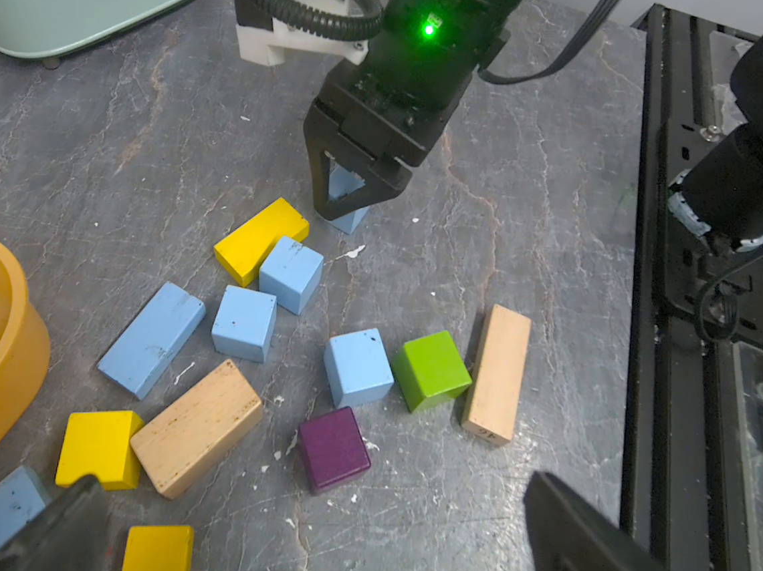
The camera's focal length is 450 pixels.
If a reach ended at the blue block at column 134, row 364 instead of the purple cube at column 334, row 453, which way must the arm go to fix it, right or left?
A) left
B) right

B)

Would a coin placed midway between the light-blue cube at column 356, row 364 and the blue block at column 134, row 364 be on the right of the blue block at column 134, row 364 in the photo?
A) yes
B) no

A)

